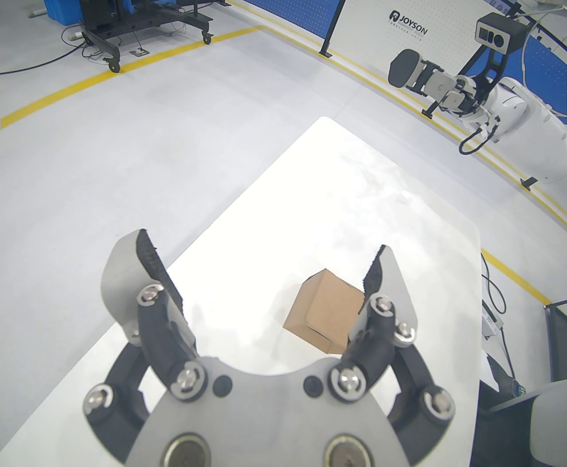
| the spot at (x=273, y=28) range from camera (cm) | 251 |
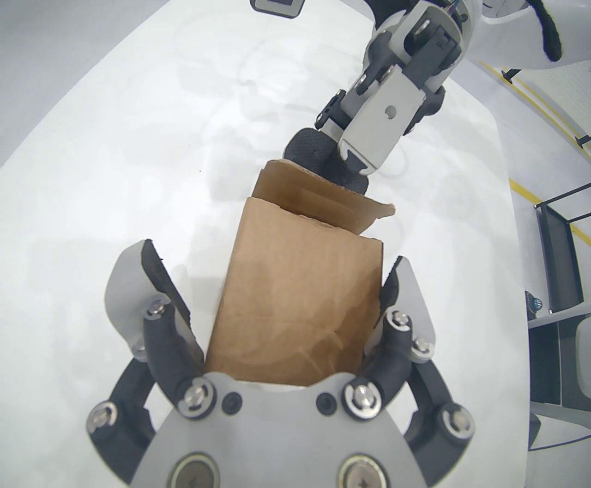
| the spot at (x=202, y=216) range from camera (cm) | 18 |
